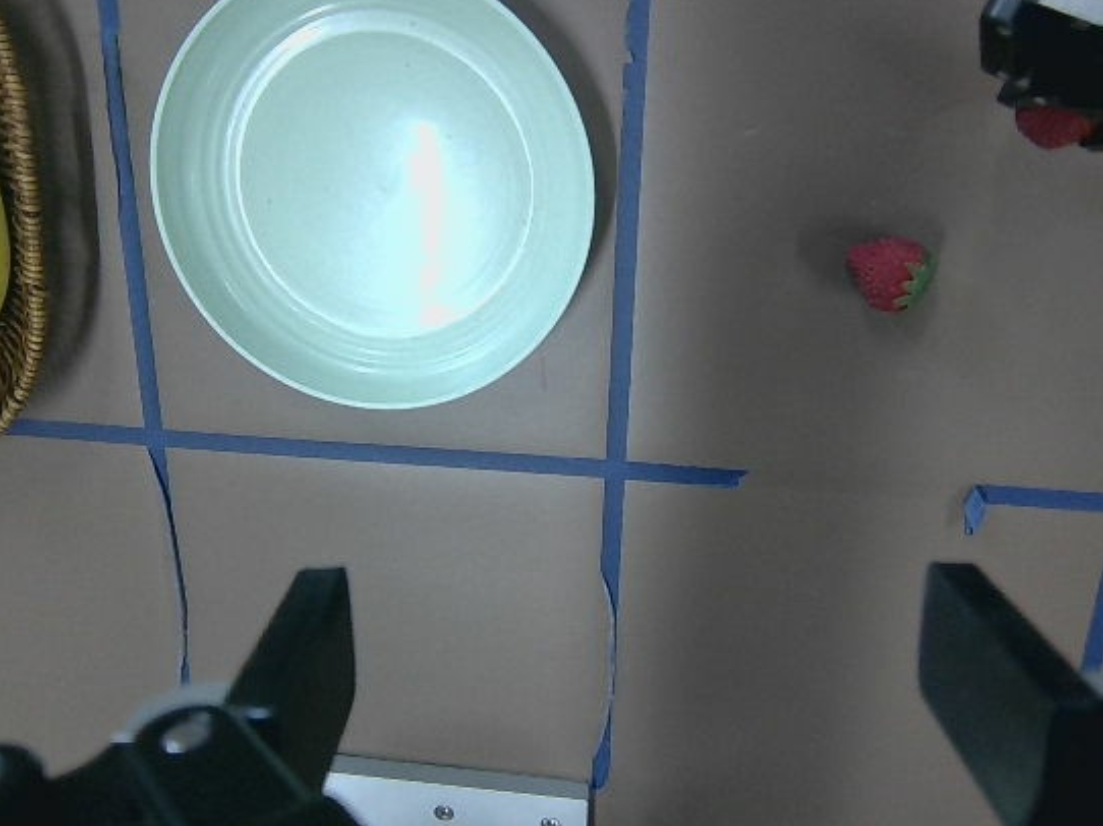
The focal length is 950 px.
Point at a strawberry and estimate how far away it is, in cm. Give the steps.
Location: (890, 269)
Endpoints: (849, 273), (933, 273)
Size in pixels = 933 - 849 = 84 px
Actual size ≈ 3.4 cm
Depth = focal length × actual size / size in pixels = 950 × 3.4 / 84 = 38.5 cm
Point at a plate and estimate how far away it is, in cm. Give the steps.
Location: (375, 182)
Endpoints: (151, 180), (591, 180)
Size in pixels = 591 - 151 = 440 px
Actual size ≈ 19.4 cm
Depth = focal length × actual size / size in pixels = 950 × 19.4 / 440 = 41.9 cm
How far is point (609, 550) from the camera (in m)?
0.477
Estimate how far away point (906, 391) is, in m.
0.433
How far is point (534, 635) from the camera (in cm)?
49.7
